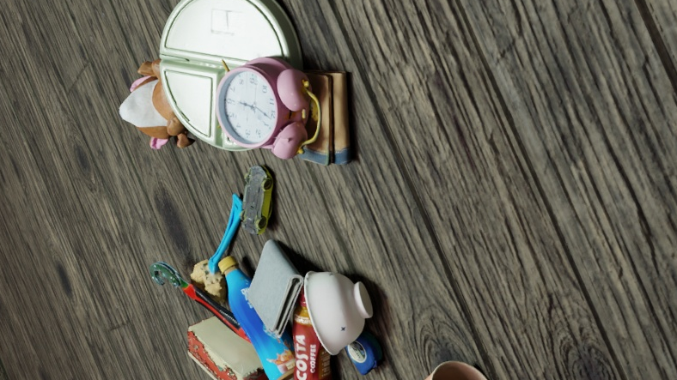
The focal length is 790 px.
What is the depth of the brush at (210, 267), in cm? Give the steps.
Edge pixels: (234, 193), (215, 302)
Actual size across the view ≈ 18.5 cm
Size in the image = √((234 - 215)² + (302 - 193)²) = 111 px
Depth = focal length · actual size / size in the image = 790 · 18.5 / 111 = 131.7 cm
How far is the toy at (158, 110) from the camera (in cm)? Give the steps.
Edge pixels: (144, 61), (181, 147)
Actual size across the view ≈ 14.7 cm
Size in the image = √((181 - 144)² + (147 - 61)²) = 94 px
Depth = focal length · actual size / size in the image = 790 · 14.7 / 94 = 123.5 cm
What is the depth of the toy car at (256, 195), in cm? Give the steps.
Edge pixels: (261, 165), (254, 234)
Actual size across the view ≈ 10.3 cm
Size in the image = √((261 - 254)² + (234 - 165)²) = 69 px
Depth = focal length · actual size / size in the image = 790 · 10.3 / 69 = 117.9 cm
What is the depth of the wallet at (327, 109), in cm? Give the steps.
Edge pixels: (327, 71), (325, 164)
Actual size across the view ≈ 11.9 cm
Size in the image = √((327 - 325)² + (164 - 71)²) = 93 px
Depth = focal length · actual size / size in the image = 790 · 11.9 / 93 = 101.1 cm
